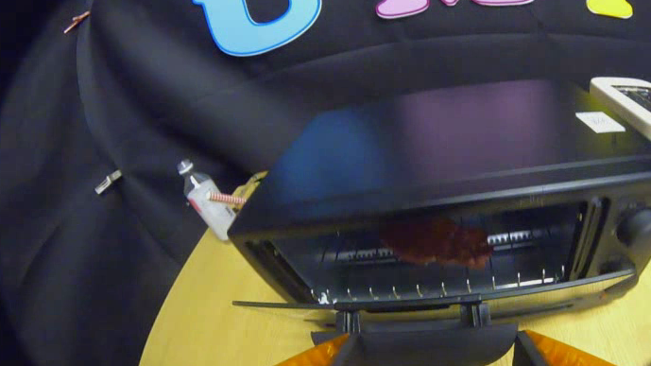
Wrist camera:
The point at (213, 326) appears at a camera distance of 16 inches.
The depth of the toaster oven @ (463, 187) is 6 inches.
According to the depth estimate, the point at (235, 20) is 24 inches from the camera.
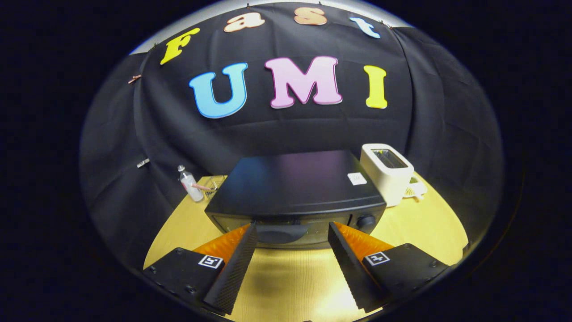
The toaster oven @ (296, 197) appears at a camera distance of 9 inches.
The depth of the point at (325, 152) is 15 inches.
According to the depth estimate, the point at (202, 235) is 14 inches from the camera.
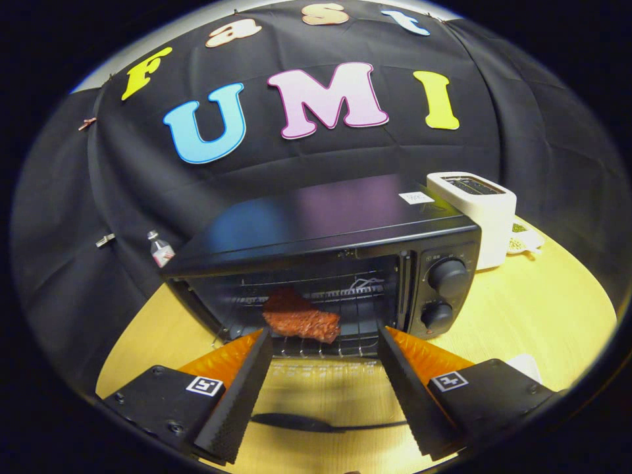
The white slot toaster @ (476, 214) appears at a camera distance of 10 inches.
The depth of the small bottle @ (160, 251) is 18 inches.
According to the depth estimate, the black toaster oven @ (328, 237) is 7 inches from the camera.
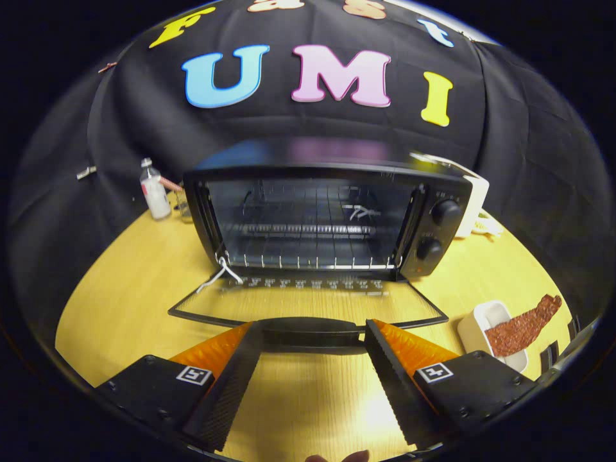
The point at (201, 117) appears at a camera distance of 22 inches.
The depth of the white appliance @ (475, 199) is 13 inches.
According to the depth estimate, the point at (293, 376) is 7 inches from the camera.
